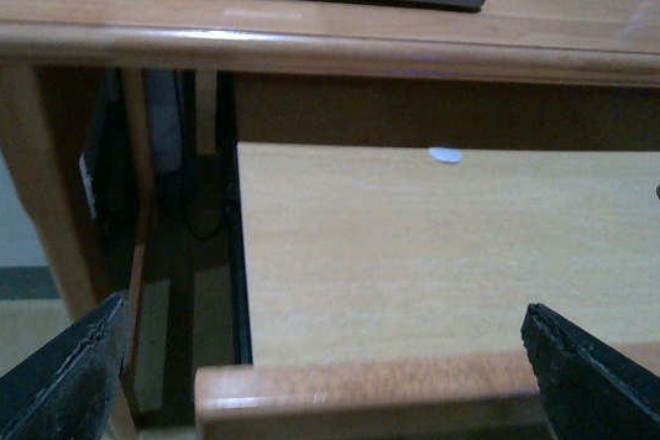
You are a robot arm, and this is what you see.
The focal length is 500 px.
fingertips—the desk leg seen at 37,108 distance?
approximately 11.0in
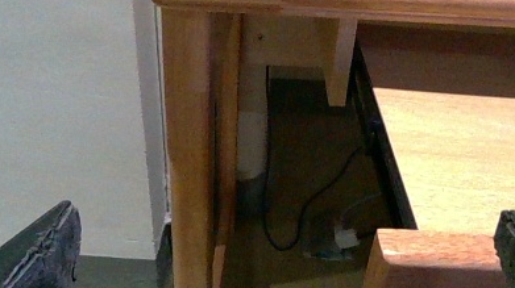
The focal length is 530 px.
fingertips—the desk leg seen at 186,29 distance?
approximately 12.1in
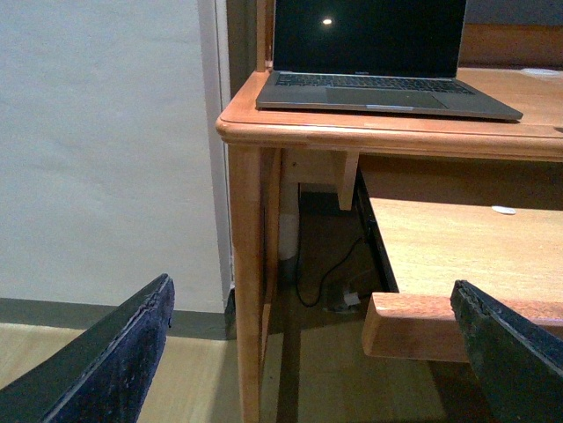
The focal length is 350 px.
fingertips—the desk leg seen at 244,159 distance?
approximately 12.1in
